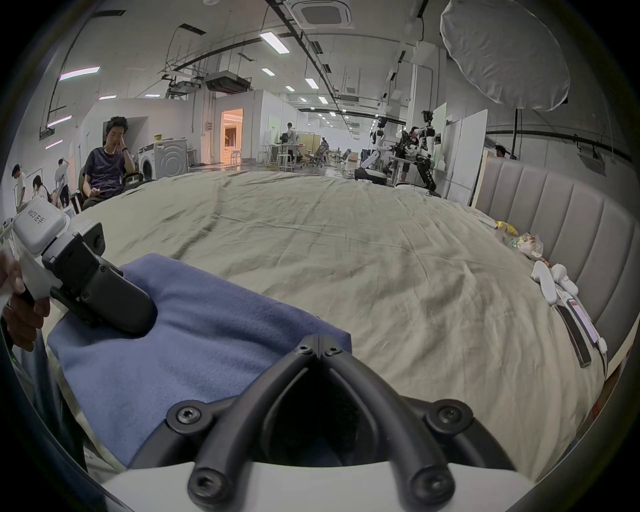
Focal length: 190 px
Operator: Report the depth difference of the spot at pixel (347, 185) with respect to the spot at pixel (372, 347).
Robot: roughly 0.62 metres
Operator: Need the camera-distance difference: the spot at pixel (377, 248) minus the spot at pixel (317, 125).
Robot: roughly -5.77 metres
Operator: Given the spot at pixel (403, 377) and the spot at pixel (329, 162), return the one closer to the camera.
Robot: the spot at pixel (403, 377)
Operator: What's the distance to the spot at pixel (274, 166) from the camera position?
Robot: roughly 5.30 metres
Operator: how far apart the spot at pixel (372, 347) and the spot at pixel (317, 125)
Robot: roughly 7.78 metres
